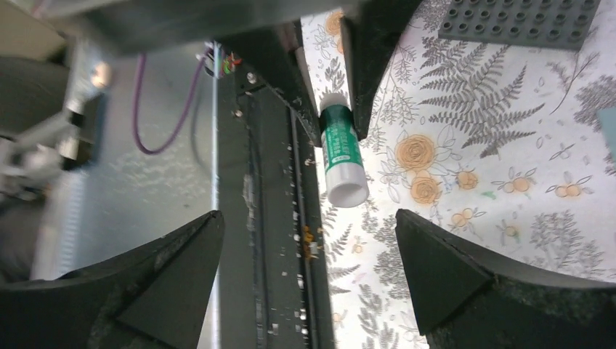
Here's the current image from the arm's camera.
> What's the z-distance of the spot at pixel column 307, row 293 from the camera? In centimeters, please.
~34.5 centimeters
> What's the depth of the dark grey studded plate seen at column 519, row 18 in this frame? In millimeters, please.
~302 millimeters
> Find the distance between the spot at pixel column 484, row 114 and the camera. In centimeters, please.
~30.6 centimeters
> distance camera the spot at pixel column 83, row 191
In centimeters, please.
~60.1 centimeters
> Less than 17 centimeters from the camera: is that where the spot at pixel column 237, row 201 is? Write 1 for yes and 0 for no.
0
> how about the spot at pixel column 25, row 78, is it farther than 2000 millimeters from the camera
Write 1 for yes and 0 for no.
0
